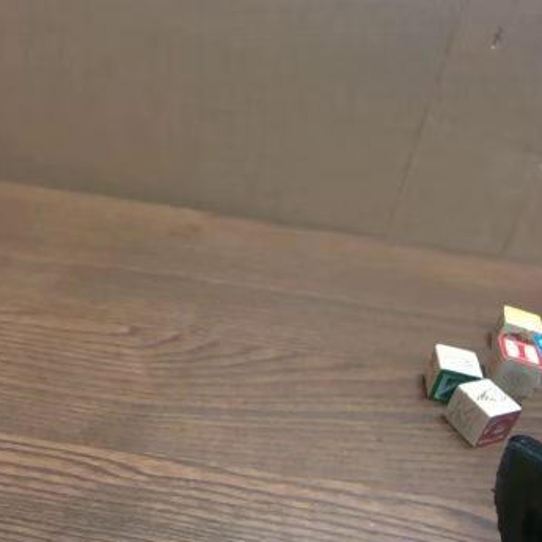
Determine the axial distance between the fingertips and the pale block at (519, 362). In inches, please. 9.7 in
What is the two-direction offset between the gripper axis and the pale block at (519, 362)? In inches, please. right by 8.8 in, then down by 5.9 in
